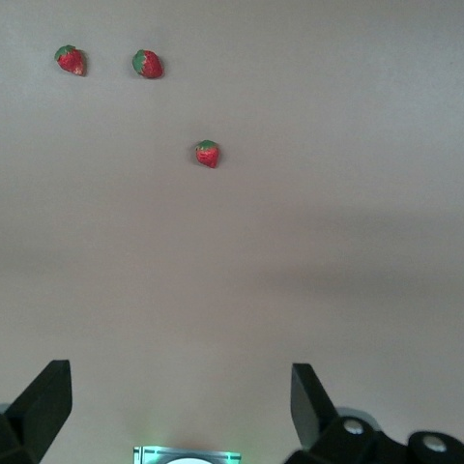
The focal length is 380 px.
To bring the jaws onto the red strawberry at pixel x=68, y=57 vertically in the wrist view, the gripper should travel 24.4 centimetres up.
In the photo, the red strawberry at pixel x=68, y=57 is found to the left of the gripper.
The forward offset of the red strawberry at pixel x=68, y=57 from the gripper's fingertips along the approach axis is 33.5 centimetres.
